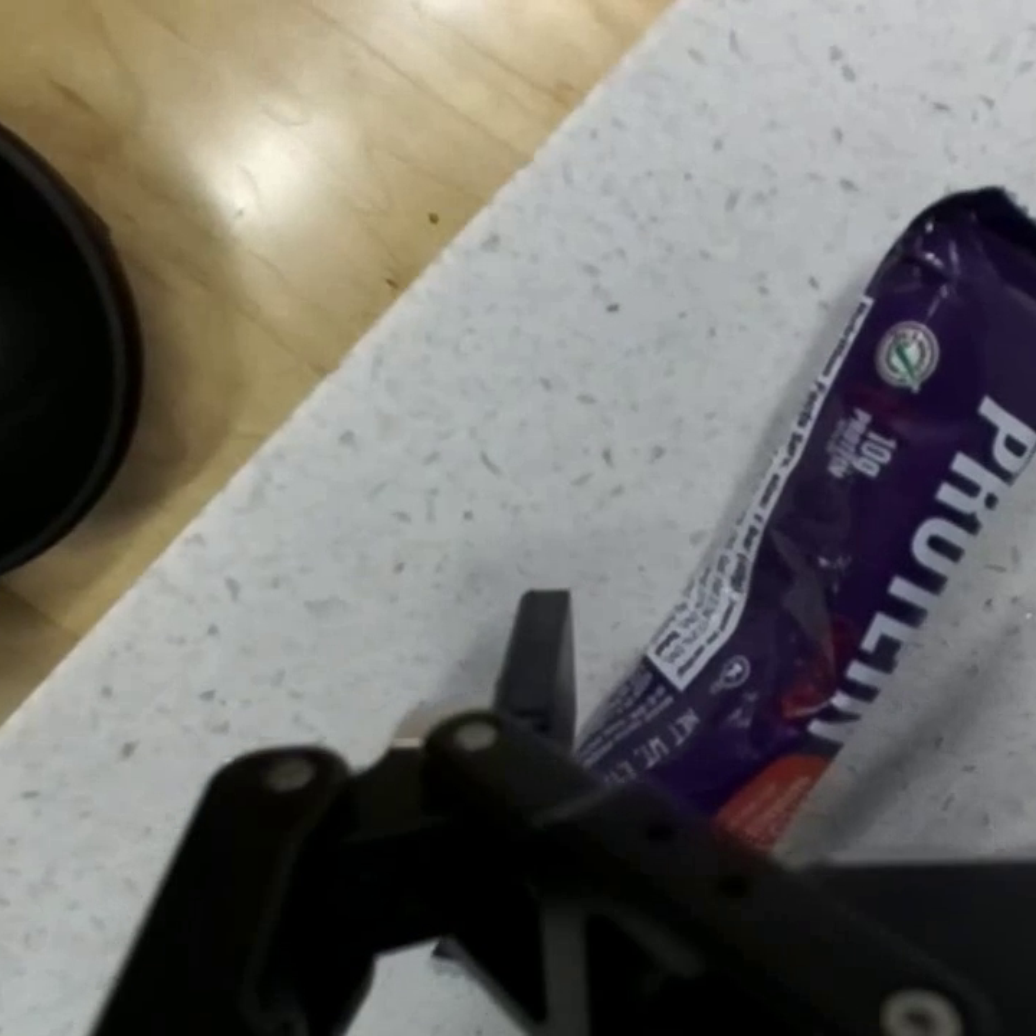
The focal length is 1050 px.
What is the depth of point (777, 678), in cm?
16.1
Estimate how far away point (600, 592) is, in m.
0.181
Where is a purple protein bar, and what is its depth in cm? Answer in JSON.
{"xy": [984, 321], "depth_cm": 14.8}
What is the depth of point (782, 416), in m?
0.177
